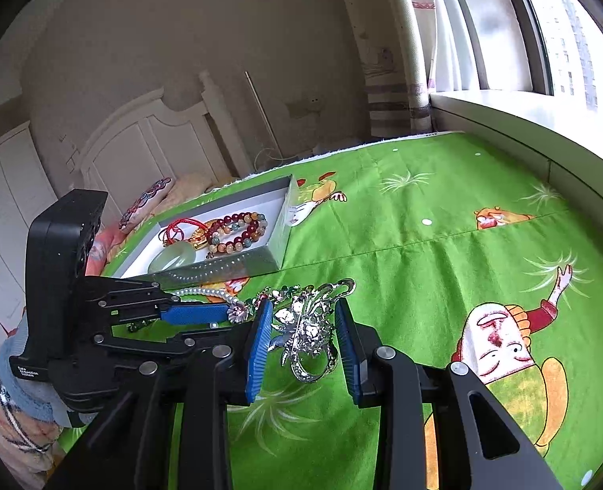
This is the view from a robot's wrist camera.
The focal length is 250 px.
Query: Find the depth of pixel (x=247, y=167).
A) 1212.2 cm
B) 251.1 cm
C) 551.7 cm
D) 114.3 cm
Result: D
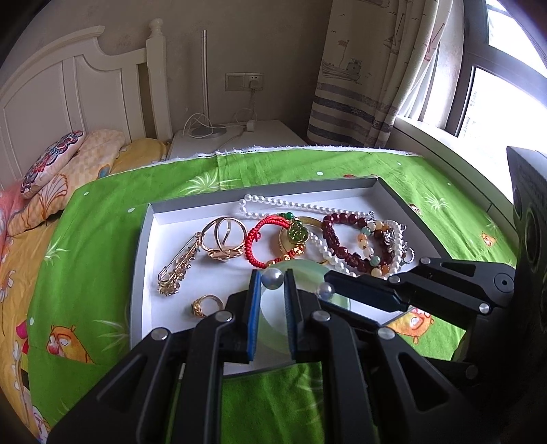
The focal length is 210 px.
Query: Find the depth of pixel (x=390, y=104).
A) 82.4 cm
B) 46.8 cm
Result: B
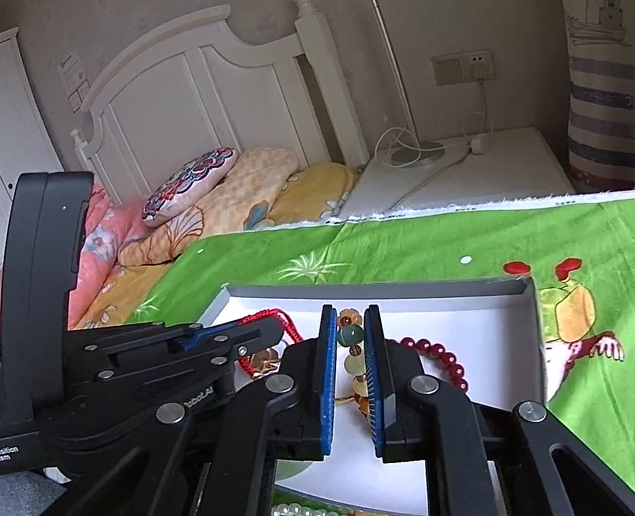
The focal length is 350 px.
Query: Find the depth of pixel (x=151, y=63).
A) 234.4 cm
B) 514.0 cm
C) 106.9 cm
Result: C
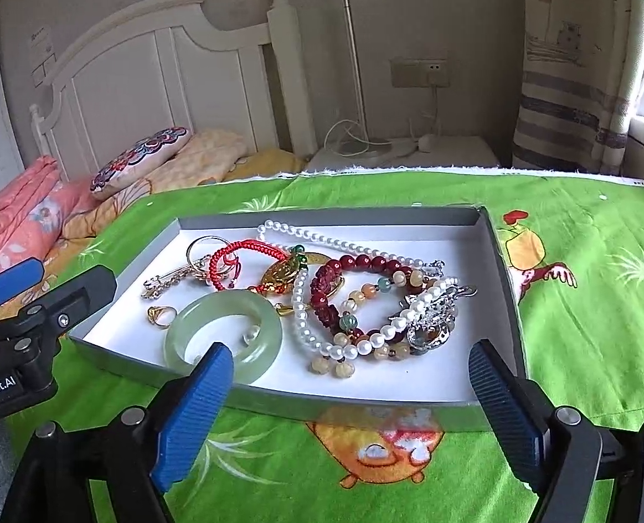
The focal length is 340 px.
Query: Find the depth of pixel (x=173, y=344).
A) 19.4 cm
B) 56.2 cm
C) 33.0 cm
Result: A
